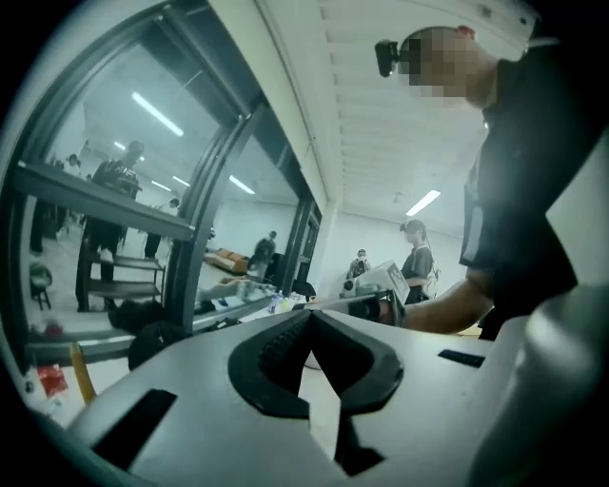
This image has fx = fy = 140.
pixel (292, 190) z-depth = 89 in
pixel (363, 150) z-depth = 81 in
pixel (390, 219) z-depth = 159 in
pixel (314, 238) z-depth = 130 in
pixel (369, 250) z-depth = 158 in
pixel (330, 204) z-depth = 137 in
